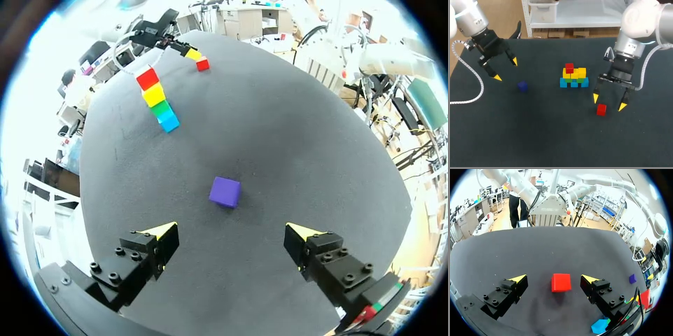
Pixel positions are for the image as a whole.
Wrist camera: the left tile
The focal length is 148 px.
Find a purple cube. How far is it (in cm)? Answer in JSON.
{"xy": [226, 191], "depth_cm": 17.3}
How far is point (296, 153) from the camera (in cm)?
21.1
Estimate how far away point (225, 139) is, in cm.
23.2
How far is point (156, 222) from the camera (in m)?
0.196
